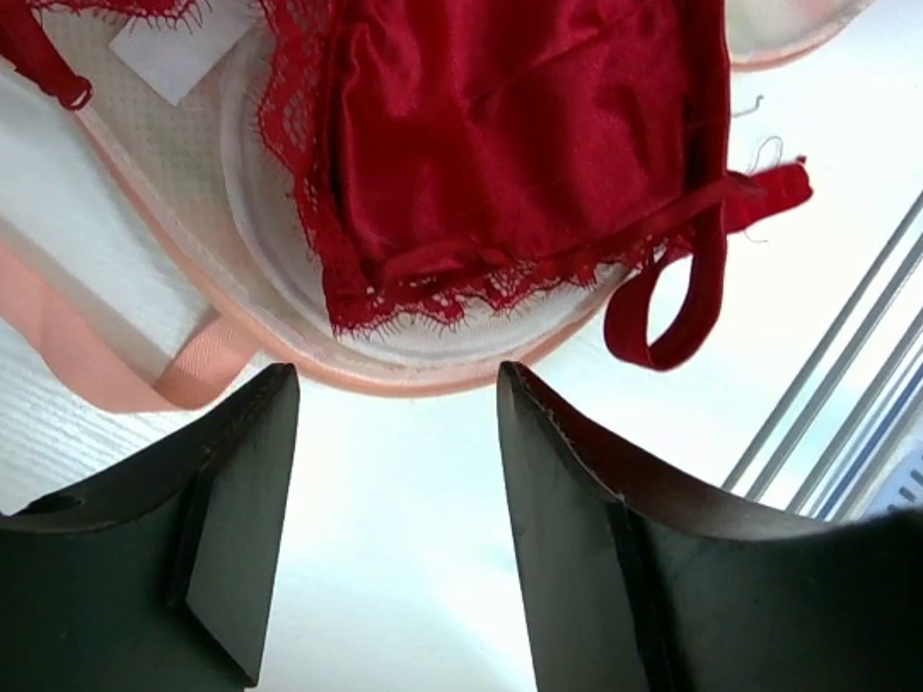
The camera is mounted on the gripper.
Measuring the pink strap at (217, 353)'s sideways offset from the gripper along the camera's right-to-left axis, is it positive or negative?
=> Positive.
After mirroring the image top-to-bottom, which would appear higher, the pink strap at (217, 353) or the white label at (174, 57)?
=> The pink strap.
